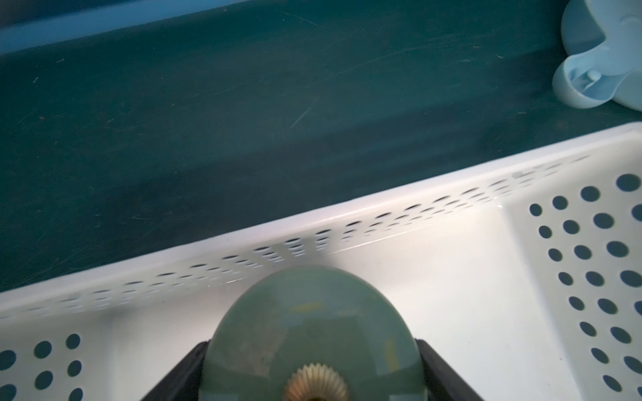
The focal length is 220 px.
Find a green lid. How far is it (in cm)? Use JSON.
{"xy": [312, 323], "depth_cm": 7.3}
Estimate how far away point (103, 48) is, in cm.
20.7
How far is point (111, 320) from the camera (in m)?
0.156
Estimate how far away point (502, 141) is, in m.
0.182
